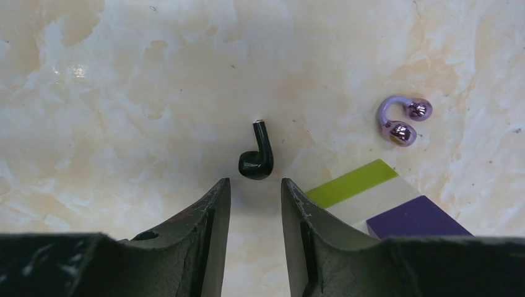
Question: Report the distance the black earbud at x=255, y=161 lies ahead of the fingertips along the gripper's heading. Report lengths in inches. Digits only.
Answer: 0.3

